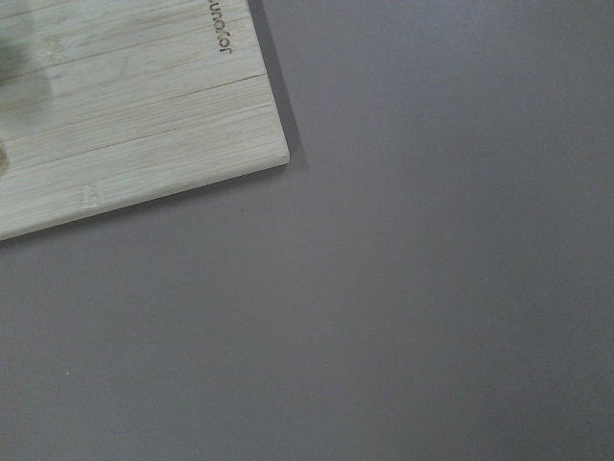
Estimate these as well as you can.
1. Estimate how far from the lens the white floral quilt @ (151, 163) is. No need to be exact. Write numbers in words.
Not in this picture
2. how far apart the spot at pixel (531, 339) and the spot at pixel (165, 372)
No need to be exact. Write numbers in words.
Two hundred seventy-two millimetres
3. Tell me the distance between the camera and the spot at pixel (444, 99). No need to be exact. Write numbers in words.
Three hundred forty-three millimetres
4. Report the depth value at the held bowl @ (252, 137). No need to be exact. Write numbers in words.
No held bowl visible
